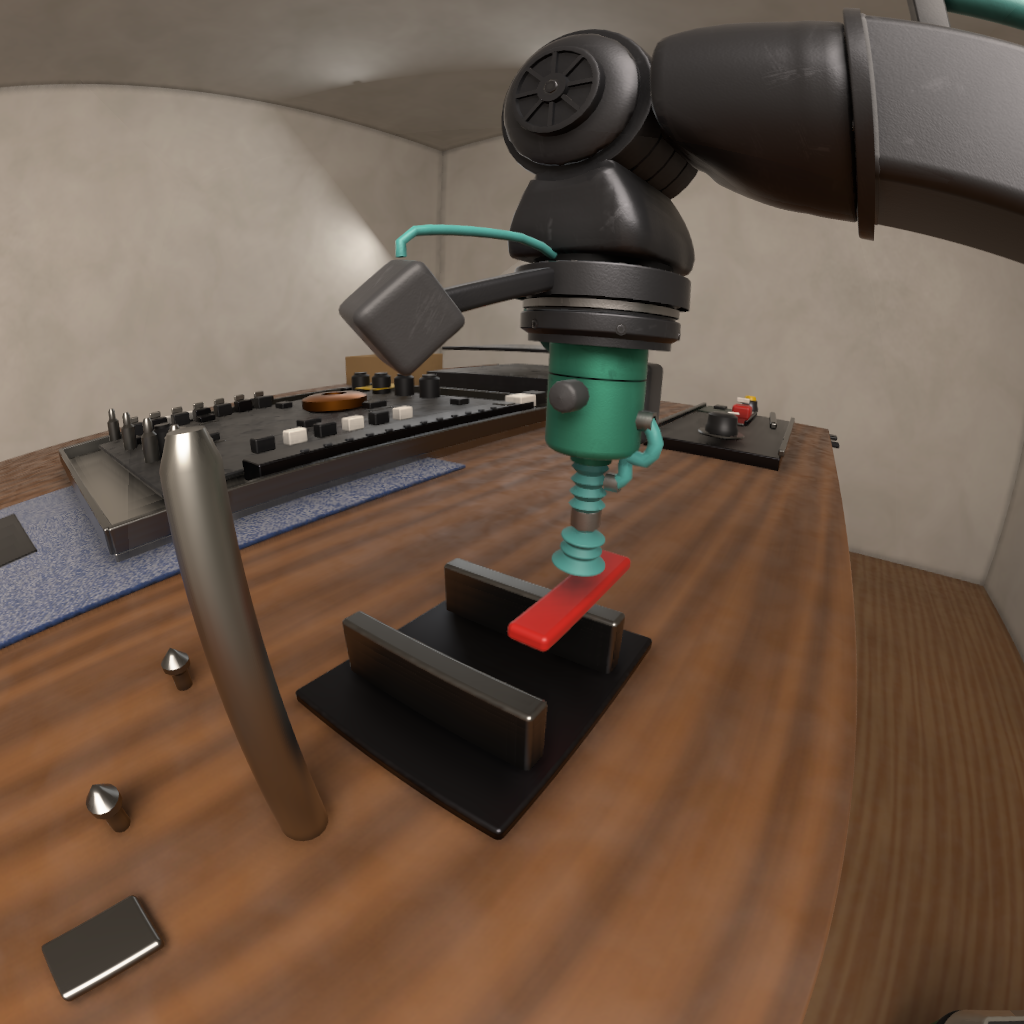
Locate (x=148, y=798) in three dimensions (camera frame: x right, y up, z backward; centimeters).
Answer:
(-18.3, -14.4, -16.8)

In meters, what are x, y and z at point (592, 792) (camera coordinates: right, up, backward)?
(0.038, -0.134, -0.205)

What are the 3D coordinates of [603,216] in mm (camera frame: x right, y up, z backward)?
(30, 96, -137)

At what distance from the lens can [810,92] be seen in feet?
0.26

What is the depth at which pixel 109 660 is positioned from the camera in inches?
10.17

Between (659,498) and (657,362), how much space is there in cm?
216.9

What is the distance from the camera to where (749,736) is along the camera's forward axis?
231mm

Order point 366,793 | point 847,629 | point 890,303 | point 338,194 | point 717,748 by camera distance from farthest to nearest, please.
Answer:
point 338,194, point 890,303, point 847,629, point 717,748, point 366,793

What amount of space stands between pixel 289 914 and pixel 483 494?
51.4 cm

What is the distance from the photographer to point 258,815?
0.578ft

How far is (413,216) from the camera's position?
2.82 m

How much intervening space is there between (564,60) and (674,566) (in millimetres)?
396

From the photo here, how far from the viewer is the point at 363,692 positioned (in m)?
0.26

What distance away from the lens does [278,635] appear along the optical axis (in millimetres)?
315

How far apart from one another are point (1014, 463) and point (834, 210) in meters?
2.78

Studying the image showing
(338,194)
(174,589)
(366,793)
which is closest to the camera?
(366,793)

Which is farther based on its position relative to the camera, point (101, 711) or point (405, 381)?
point (405, 381)

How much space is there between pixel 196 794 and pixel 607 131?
1.082ft

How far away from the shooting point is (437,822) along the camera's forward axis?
0.19 meters

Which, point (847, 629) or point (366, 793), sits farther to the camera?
point (847, 629)

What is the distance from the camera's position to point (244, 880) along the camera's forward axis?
14.2 cm

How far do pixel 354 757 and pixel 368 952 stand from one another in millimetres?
107

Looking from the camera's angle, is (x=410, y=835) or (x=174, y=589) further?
(x=174, y=589)
